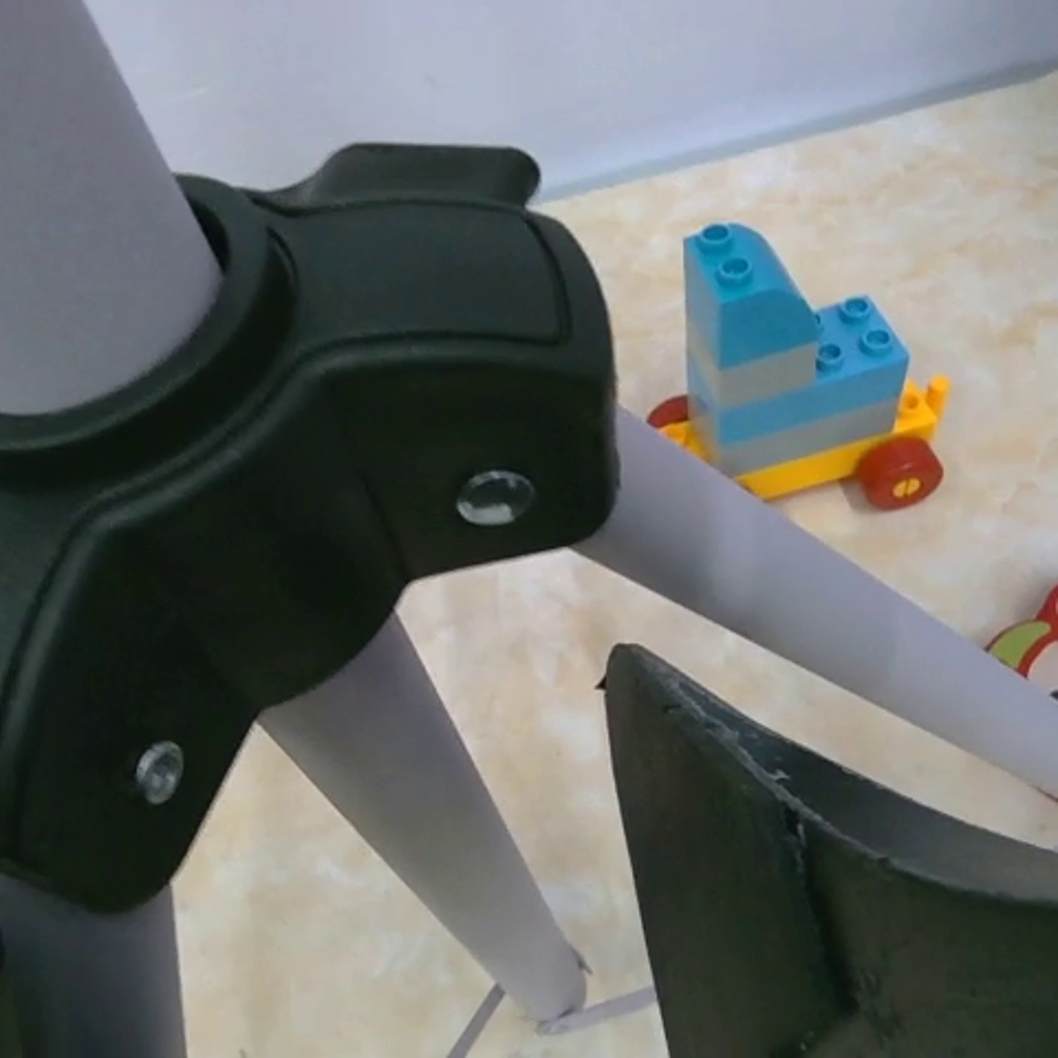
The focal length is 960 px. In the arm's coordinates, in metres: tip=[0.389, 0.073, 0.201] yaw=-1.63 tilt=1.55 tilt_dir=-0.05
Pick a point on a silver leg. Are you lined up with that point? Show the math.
Silver leg: at (362, 732)
Spot straight below the gripper: (557, 972)
Gap right in the picture ≈ 0.006 m (as if seen from straight overhead; perspective puts the point's pixel left of the landing spot)
Gap up in the picture ≈ -0.029 m (as if seen from straight overhead; perspective puts the point's pixel above the landing spot)
Picture right, in the arm's axes = (cos(yaw), sin(yaw)) = (cos(-1.63), sin(-1.63)) = (-0.059, -0.998)
Picture up, in the arm's axes = (-sin(yaw), cos(yaw)) = (0.998, -0.059)
Move = gap right × picture right + gap up × picture up = 0.006 × (-0.059, -0.998) + (-0.029) × (0.998, -0.059) = (-0.029, -0.004) m
Goal = tip + move = (0.389, 0.073) + (-0.029, -0.004) = (0.360, 0.069) m
Distance to move = √((-0.029)² + (-0.004)²) = 0.029 m
Lined up (within 0.02 m)? 0.029 ≥ 0.02, so no
